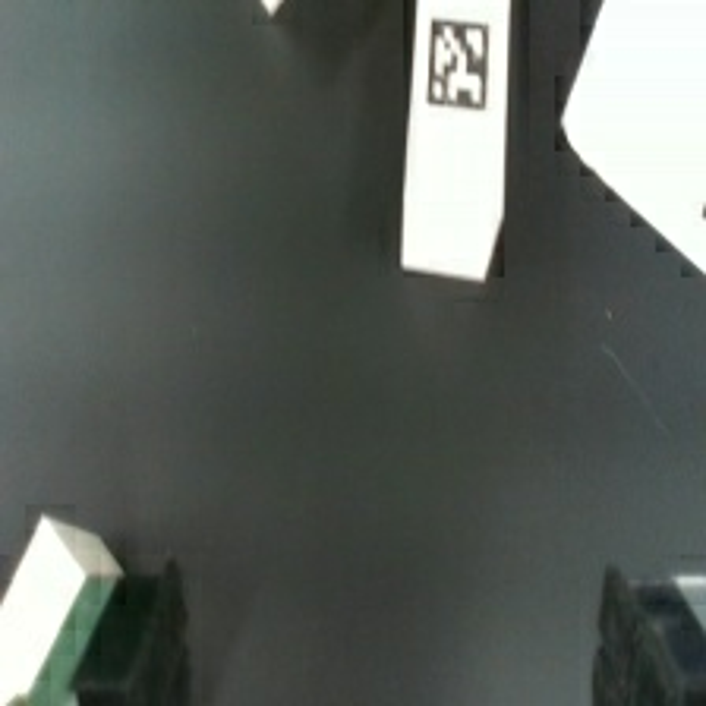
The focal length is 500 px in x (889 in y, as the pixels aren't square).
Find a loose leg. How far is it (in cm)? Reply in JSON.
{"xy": [458, 143], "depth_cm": 16.1}
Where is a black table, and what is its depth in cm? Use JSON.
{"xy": [285, 411], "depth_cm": 17.8}
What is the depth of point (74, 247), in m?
0.195
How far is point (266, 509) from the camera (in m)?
0.172
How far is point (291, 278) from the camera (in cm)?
18.7
